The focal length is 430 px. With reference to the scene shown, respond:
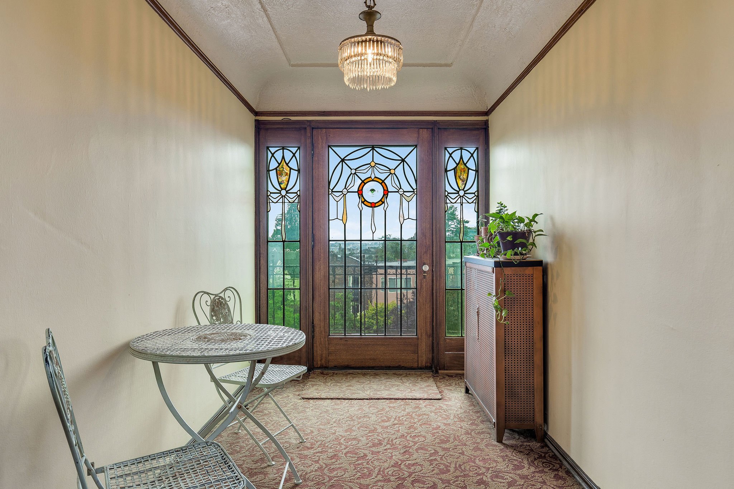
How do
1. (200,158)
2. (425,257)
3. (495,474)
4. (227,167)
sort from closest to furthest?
(495,474) → (200,158) → (227,167) → (425,257)

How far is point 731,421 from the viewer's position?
143 centimetres

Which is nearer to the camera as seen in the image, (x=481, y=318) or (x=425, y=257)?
(x=481, y=318)

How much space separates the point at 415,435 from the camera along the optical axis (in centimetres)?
301

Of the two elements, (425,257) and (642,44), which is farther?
(425,257)

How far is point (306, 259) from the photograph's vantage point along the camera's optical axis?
4484mm

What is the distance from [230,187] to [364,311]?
6.06ft

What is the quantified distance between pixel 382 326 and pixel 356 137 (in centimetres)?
200

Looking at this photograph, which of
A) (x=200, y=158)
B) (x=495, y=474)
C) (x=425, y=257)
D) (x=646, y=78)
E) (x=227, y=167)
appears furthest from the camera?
(x=425, y=257)

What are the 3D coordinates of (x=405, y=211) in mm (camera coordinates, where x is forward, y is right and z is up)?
(4512, 402, 340)

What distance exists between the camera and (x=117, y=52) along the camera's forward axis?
203 cm

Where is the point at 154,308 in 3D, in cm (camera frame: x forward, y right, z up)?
(236, -116, -35)

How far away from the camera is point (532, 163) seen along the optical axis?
10.6ft

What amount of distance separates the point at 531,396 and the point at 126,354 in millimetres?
2442

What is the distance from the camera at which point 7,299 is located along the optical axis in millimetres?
1422

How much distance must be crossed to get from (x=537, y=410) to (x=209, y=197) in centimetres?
274

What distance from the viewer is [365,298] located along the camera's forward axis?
178 inches

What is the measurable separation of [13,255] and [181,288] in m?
1.28

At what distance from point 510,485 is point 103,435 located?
2062 millimetres

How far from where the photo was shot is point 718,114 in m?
1.49

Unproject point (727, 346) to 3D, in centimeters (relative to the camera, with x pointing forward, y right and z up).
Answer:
(145, 121, -34)

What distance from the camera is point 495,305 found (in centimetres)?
282
